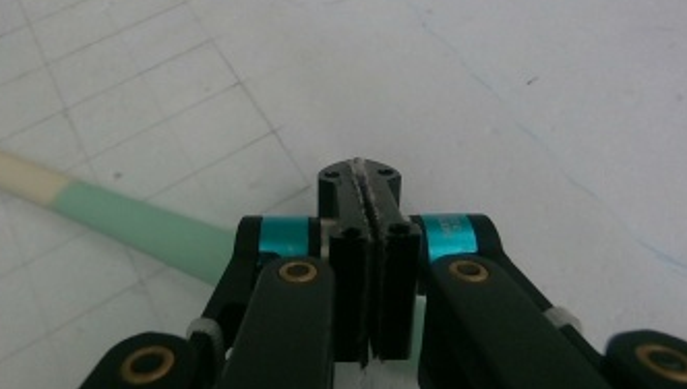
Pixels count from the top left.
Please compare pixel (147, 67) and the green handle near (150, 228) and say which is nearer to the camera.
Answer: the green handle near (150, 228)
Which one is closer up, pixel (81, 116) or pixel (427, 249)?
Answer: pixel (427, 249)
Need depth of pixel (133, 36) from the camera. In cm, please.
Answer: 13.5 cm
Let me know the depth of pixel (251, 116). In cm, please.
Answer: 12.5 cm
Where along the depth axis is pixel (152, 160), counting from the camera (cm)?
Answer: 11.8 cm
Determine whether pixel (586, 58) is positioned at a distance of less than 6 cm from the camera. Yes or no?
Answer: no
